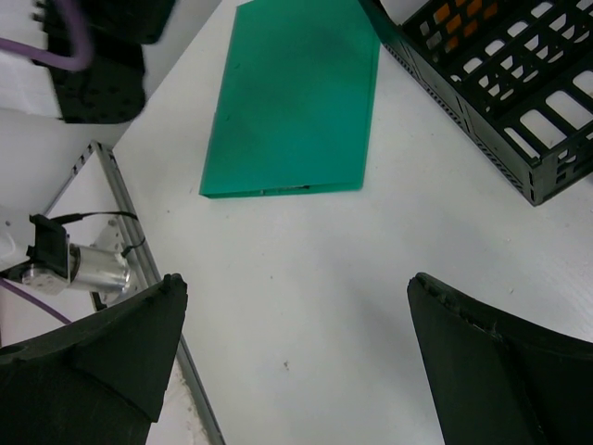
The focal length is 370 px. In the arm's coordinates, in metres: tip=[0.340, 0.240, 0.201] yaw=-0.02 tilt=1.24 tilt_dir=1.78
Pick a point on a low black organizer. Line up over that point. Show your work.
Low black organizer: at (505, 65)
Where the gripper would land: (428, 317)
Error right in the picture ≈ 0.099 m
Error up in the picture ≈ 0.219 m
Picture right, in the arm's axes = (cos(yaw), sin(yaw)) = (cos(-0.02), sin(-0.02)) = (1.000, -0.020)
Picture up, in the arm's axes = (-sin(yaw), cos(yaw)) = (0.020, 1.000)
Move = error right × picture right + error up × picture up = 0.099 × (1.000, -0.020) + 0.219 × (0.020, 1.000) = (0.103, 0.217) m
New position = tip + move = (0.340, 0.240) + (0.103, 0.217) = (0.443, 0.457) m
Length of the move = √(0.103² + 0.217²) = 0.240 m
Lined up to begin with (within 0.02 m)? 0.240 ≥ 0.02, so no
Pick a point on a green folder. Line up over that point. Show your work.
Green folder: at (291, 130)
Where the gripper would land: (428, 317)
Error right in the picture ≈ -0.136 m
Error up in the picture ≈ 0.231 m
Picture right, in the arm's axes = (cos(yaw), sin(yaw)) = (cos(-0.02), sin(-0.02)) = (1.000, -0.020)
Picture up, in the arm's axes = (-sin(yaw), cos(yaw)) = (0.020, 1.000)
Move = error right × picture right + error up × picture up = -0.136 × (1.000, -0.020) + 0.231 × (0.020, 1.000) = (-0.131, 0.234) m
New position = tip + move = (0.340, 0.240) + (-0.131, 0.234) = (0.209, 0.474) m
Length of the move = √((-0.131)² + 0.234²) = 0.268 m
Lined up to begin with (within 0.02 m)? 0.268 ≥ 0.02, so no
